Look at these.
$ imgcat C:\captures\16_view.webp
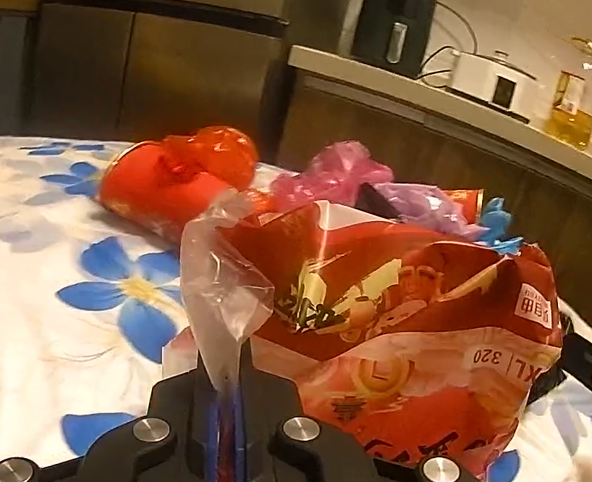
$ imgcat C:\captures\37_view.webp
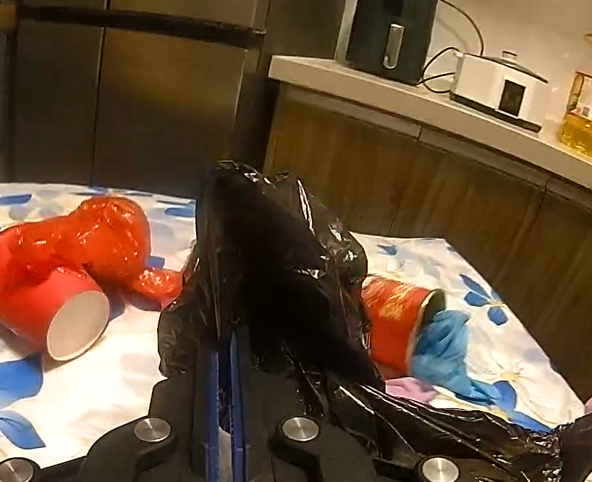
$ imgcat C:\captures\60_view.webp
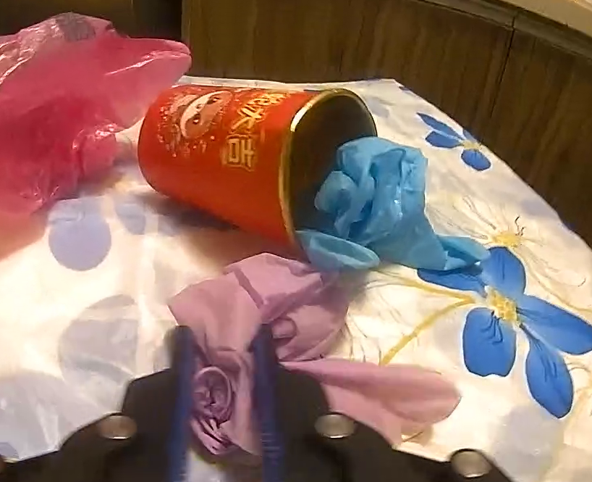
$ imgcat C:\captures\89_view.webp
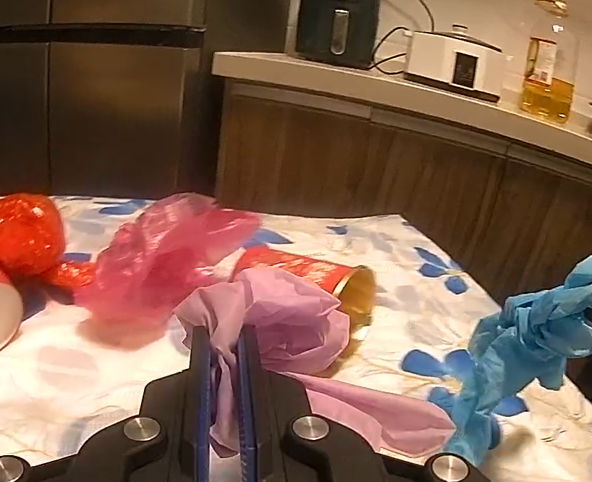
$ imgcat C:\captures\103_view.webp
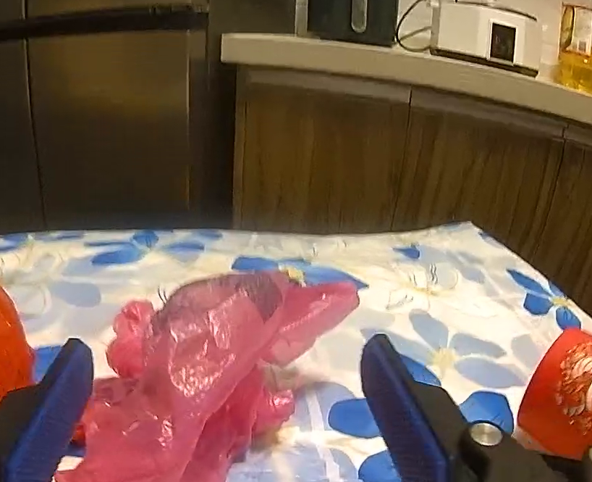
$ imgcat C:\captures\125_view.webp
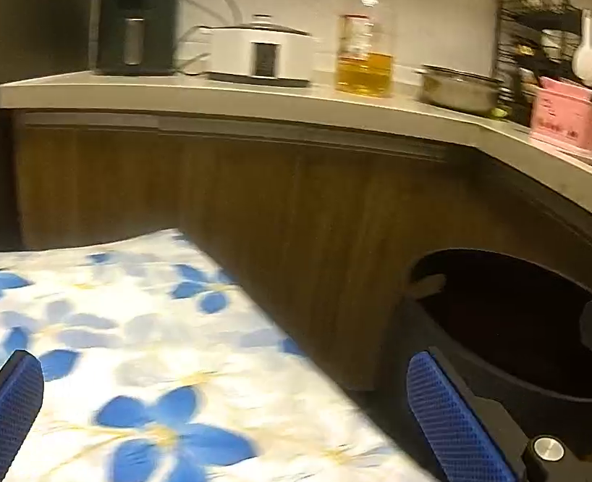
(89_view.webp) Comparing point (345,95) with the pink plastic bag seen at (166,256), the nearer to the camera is the pink plastic bag seen at (166,256).
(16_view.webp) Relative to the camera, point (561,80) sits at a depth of 115cm.
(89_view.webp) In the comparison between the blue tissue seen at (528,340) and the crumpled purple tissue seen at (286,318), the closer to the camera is the crumpled purple tissue.
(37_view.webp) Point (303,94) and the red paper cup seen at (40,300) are 81cm apart.
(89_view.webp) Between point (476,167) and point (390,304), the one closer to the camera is point (390,304).
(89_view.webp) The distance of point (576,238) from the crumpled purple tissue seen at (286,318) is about 96cm.
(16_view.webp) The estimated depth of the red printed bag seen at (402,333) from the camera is 12cm.
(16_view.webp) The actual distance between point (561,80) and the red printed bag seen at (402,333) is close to 140cm.
